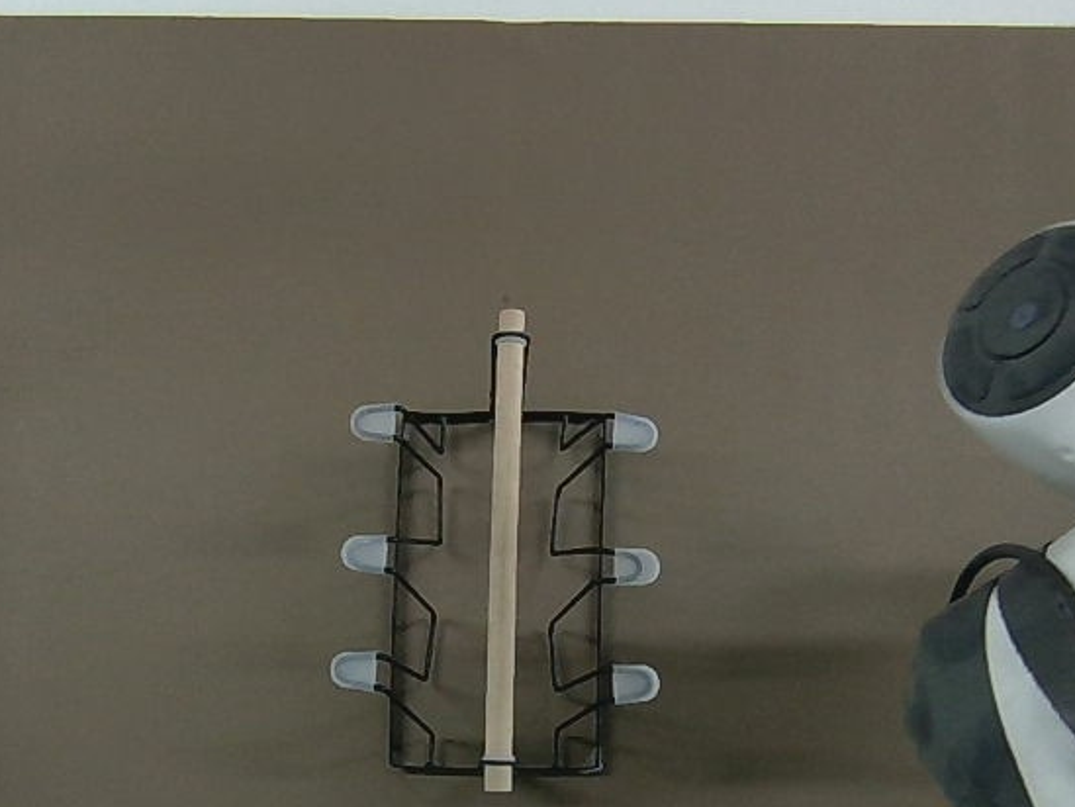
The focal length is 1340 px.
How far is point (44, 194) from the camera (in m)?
0.888
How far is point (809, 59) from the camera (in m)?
0.894
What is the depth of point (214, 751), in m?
0.846
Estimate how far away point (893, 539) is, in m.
0.859
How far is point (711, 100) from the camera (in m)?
0.893
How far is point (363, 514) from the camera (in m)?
0.862
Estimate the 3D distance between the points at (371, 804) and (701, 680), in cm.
22.3
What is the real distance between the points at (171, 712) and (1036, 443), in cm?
57.0
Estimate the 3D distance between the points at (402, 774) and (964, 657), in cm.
44.7
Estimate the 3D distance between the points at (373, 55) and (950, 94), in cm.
38.5
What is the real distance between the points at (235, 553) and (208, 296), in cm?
17.2
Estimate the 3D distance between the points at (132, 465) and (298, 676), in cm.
17.7
